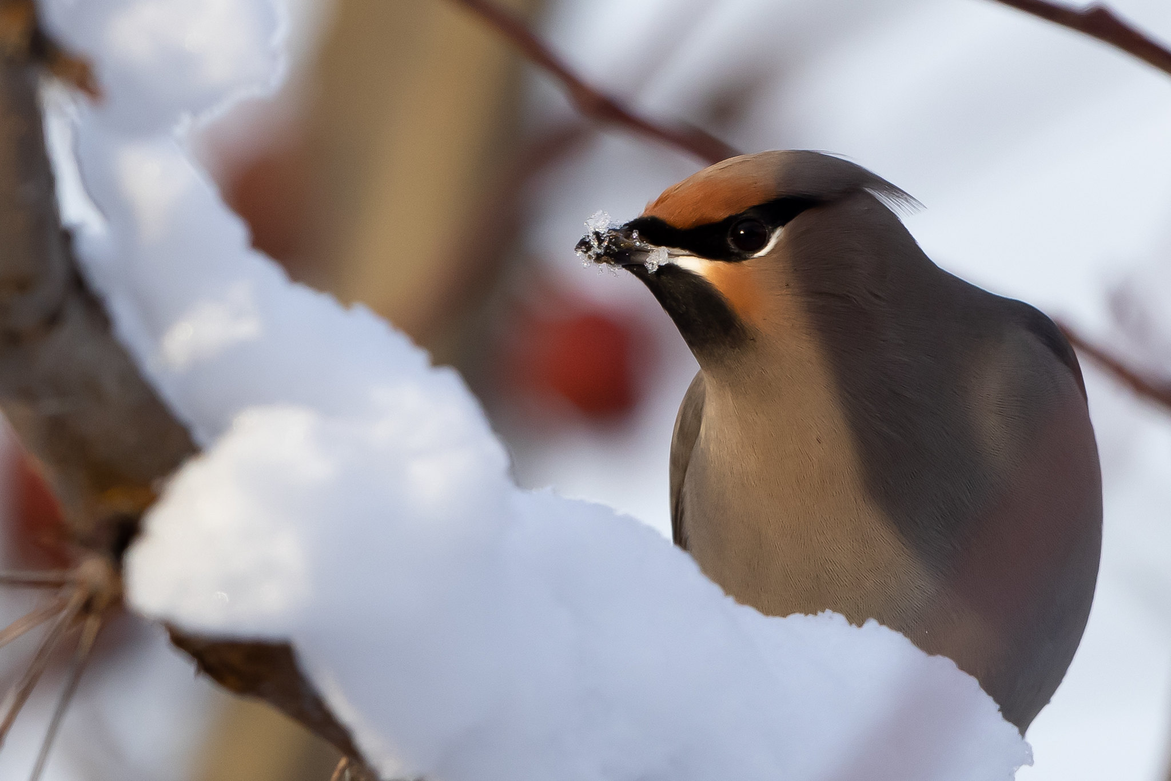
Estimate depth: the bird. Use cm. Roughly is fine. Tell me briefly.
I'd estimate 27cm.
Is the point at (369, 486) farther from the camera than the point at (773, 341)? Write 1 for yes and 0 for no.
0
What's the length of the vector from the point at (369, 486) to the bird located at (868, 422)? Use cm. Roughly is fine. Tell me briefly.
13cm
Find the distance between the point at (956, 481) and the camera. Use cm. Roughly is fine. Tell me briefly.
It's about 27cm away.
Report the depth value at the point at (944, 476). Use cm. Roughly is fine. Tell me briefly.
I'd estimate 27cm.
